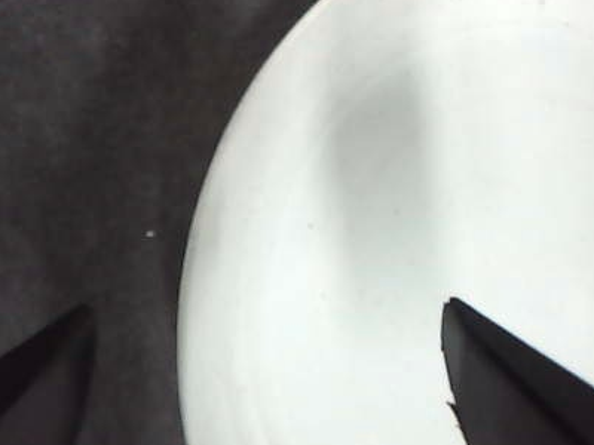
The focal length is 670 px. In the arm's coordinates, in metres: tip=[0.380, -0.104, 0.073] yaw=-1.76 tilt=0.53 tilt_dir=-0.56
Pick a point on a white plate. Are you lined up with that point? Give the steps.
White plate: pixel (492, 125)
Where the gripper would land: (244, 306)
Error right in the image ≈ 0.074 m
Error up in the image ≈ 0.048 m
Image right, in the arm's axes = (cos(yaw), sin(yaw)) = (cos(-1.76), sin(-1.76)) = (-0.188, -0.982)
Image up, in the arm's axes = (-sin(yaw), cos(yaw)) = (0.982, -0.188)
Move = error right * image right + error up * image up = 0.074 * (-0.188, -0.982) + 0.048 * (0.982, -0.188) = (0.033, -0.082) m
Target = tip + move = (0.380, -0.104) + (0.033, -0.082) = (0.413, -0.186) m
Length of the move = sqrt(0.033^2 + (-0.082)^2) = 0.088 m
Lined up (within 0.02 m)? 0.088 >= 0.02, so no
